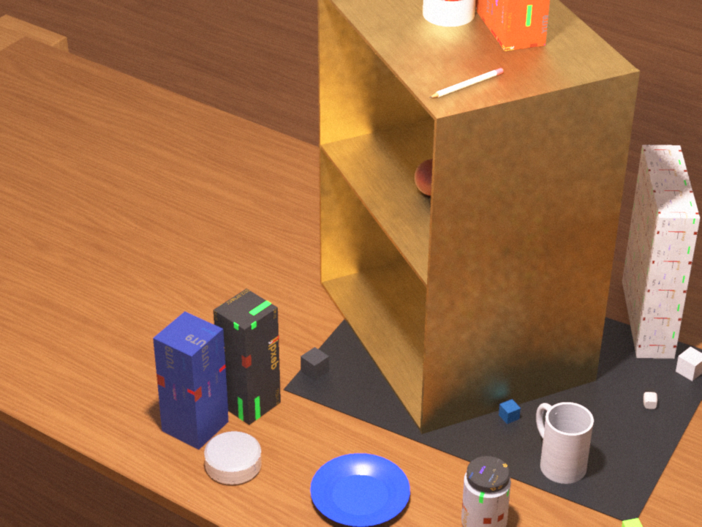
**Question:** Give me the depth of the cube @ [314, 364]. Give it in feet.
**Answer:** 8

**Question:** Roughly how far is the pen @ [467, 83] from the cube @ [314, 364] in the actual scene? Give it in feet.
**Answer:** 2

**Question:** Guess how far the surface at [367, 47] is from the lens. Give it in feet.
**Answer:** 8

**Question:** Can you tell me whether the surface at [314, 125] or the surface at [185, 455] is closer to the camera?
**Answer:** surface at [185, 455]

**Question:** How far does the camera sit from the box @ [659, 250]? Give it in feet.
**Answer:** 8

**Question:** How far apart, point to point, are the surface at [314, 125] and the box @ [659, 250]? Give it in feet.
**Answer:** 7

